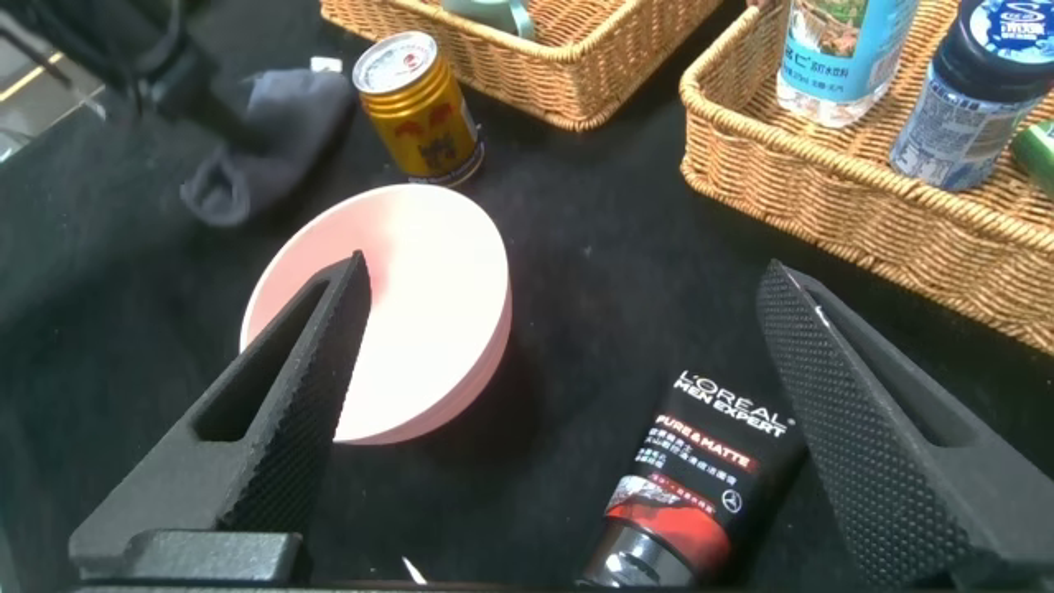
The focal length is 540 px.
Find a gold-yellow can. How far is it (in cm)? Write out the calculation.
Pixel: (412, 98)
Edges: (383, 40), (455, 184)
Apparent size = sqrt((455 - 383)**2 + (184 - 40)**2) = 161 px
True size ~ 10.7 cm
Depth = focal length * true size / apparent size = 540 * 10.7 / 161 = 35.9 cm
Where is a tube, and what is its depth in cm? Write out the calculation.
Pixel: (722, 450)
Edges: (634, 464), (749, 525)
Apparent size = sqrt((749 - 634)**2 + (525 - 464)**2) = 130 px
True size ~ 5.3 cm
Depth = focal length * true size / apparent size = 540 * 5.3 / 130 = 22.0 cm
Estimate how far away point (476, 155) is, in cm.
40.1
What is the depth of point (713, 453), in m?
0.24
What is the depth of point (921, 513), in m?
0.07
